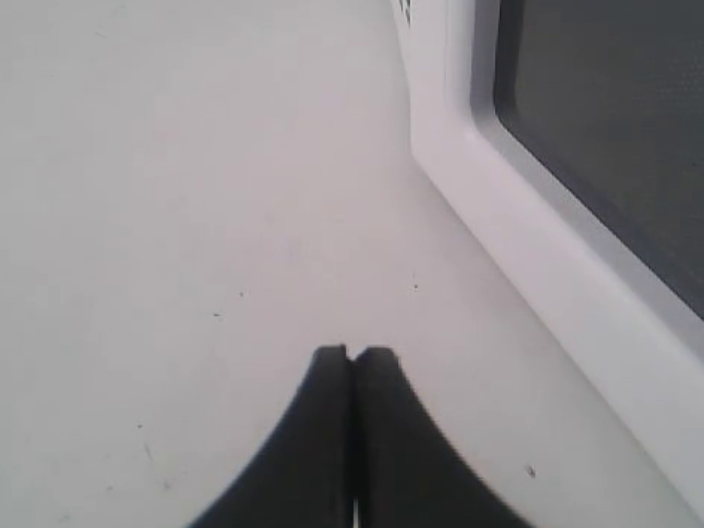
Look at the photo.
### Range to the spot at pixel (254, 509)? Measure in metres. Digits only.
0.075

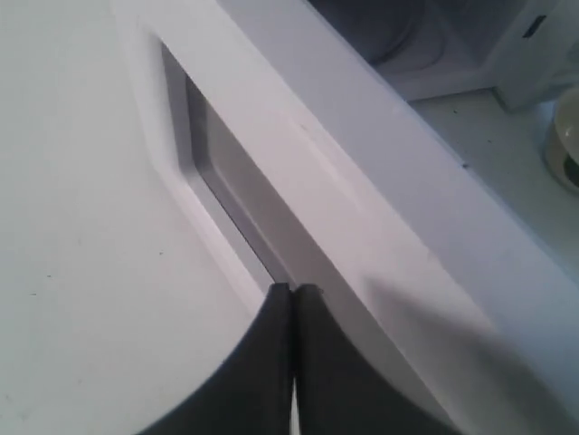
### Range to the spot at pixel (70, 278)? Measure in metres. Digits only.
0.340

